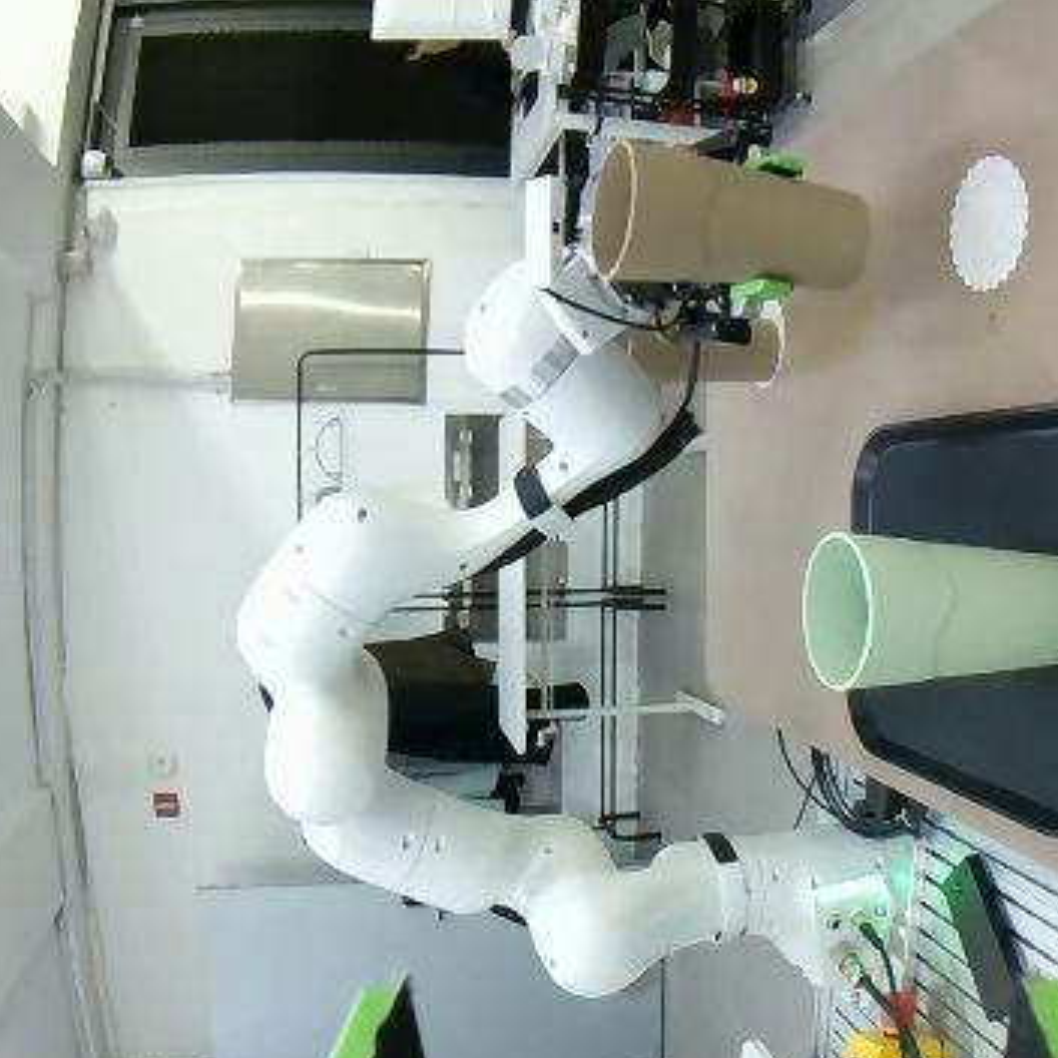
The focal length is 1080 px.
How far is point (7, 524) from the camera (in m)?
3.53
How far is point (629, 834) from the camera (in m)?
4.58
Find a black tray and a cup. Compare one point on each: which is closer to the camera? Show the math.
Black tray: at (1026, 479), depth ≈ 66.1 cm
Cup: at (900, 608), depth ≈ 55.0 cm
Compare the depths: 55.0 < 66.1
Closer to the camera: cup
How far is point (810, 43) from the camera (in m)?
2.75
